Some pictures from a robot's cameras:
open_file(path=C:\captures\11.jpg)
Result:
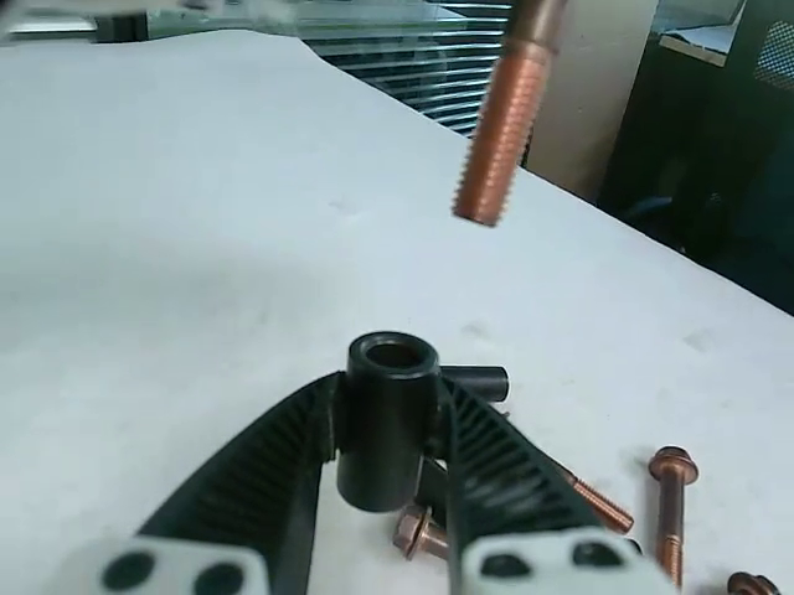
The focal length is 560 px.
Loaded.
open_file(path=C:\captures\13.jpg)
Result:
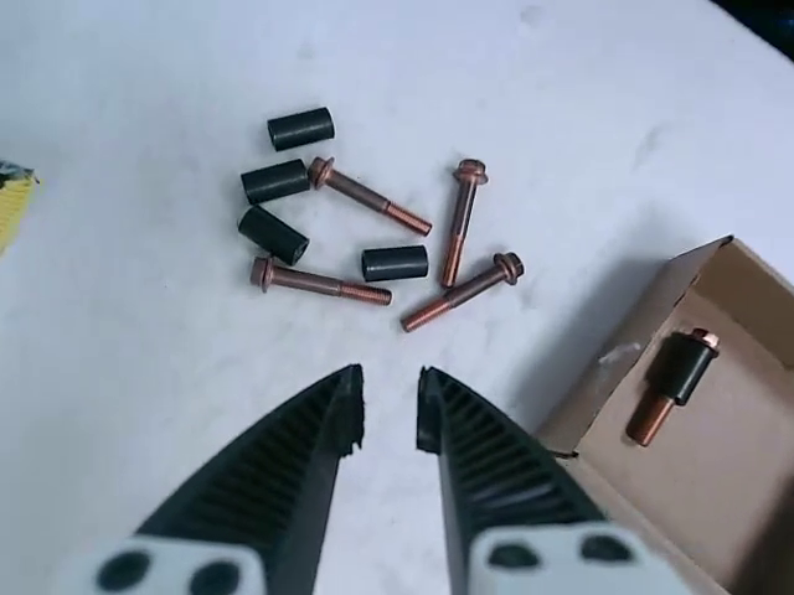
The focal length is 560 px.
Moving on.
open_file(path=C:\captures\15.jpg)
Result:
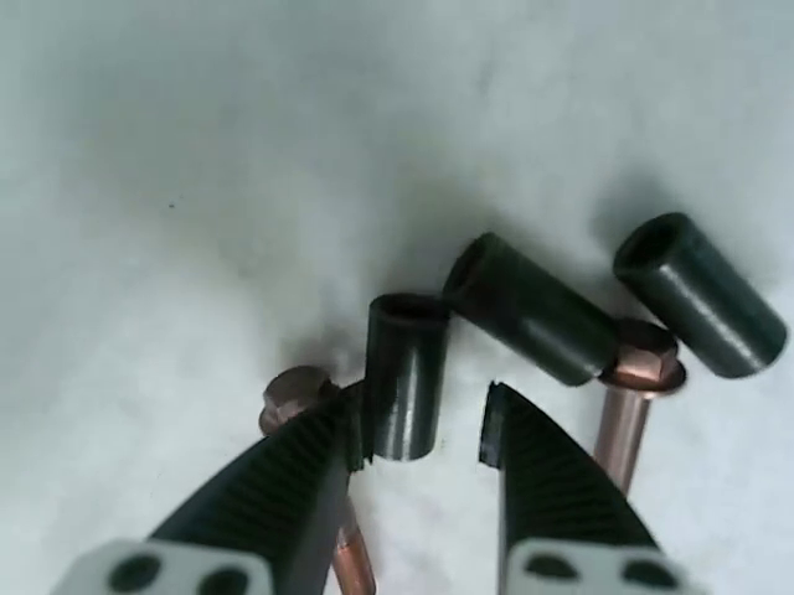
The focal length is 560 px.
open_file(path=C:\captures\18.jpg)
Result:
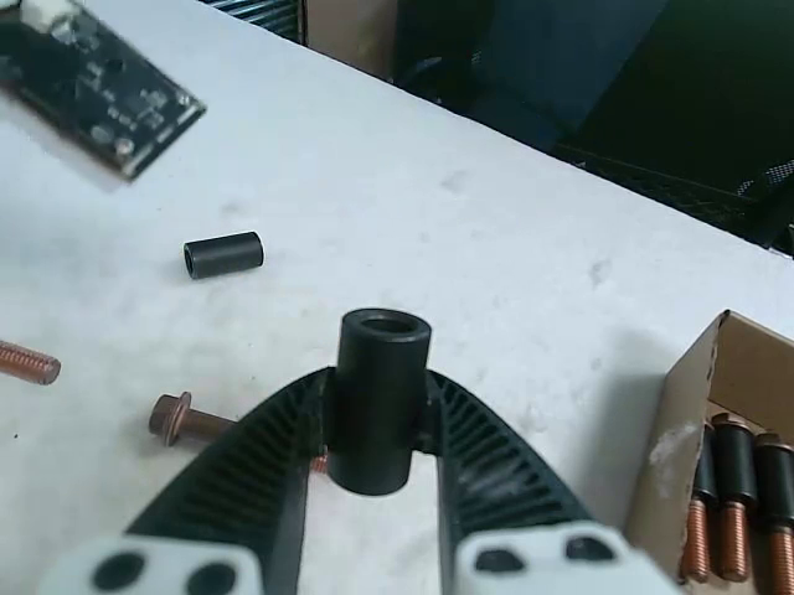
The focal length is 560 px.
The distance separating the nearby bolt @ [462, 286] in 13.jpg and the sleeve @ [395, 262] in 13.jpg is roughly four centimetres.
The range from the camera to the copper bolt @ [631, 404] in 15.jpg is fourteen centimetres.
